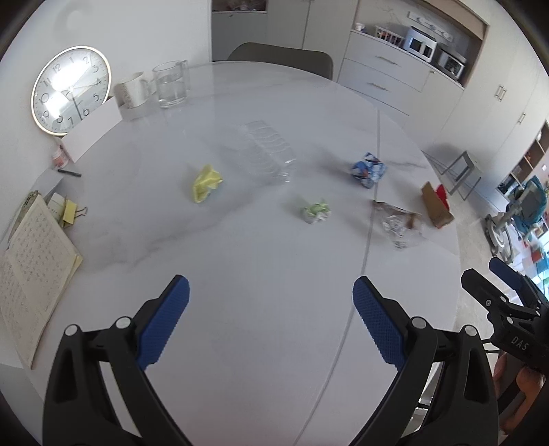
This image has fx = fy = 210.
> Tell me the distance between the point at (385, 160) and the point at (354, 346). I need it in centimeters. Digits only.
39.9
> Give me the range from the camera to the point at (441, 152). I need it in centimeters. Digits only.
162.0
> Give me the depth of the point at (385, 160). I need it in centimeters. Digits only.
42.5
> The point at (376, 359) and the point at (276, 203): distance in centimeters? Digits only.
27.9
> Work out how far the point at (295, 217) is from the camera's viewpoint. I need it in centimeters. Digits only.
32.0
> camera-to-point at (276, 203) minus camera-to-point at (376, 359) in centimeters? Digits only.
11.3
